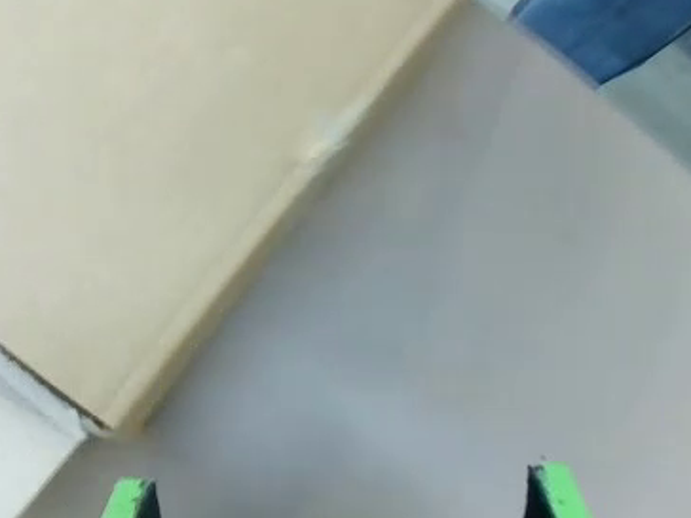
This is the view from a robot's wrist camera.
Query: Are the camera and point 547,112 separated by more than 0.21 m?
Result: yes
Query: Are the camera and point 439,351 separated by more than 0.2 m?
Result: yes
Query: Are the camera and point 171,281 separated by more than 0.13 m?
Result: yes
Query: Are the camera and point 433,357 separated by more than 0.8 m?
Result: no
